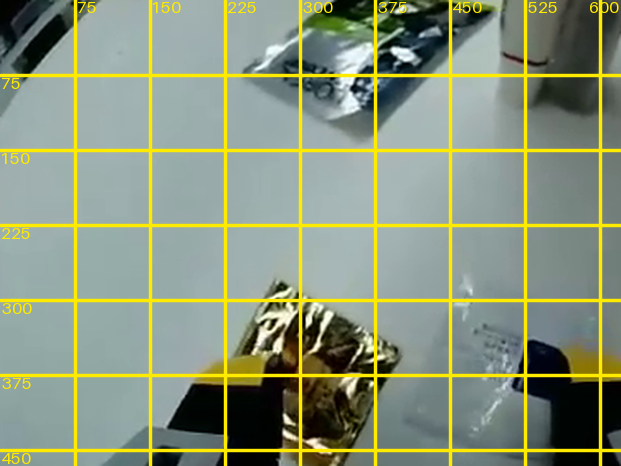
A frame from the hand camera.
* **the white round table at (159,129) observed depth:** 237 mm
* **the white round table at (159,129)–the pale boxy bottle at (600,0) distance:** 277 mm
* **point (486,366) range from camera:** 114 mm
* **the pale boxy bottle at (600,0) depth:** 81 mm
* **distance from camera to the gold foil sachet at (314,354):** 138 mm
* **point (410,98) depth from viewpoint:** 178 mm
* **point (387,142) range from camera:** 170 mm
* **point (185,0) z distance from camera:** 362 mm
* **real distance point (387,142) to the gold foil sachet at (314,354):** 107 mm
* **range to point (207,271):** 170 mm
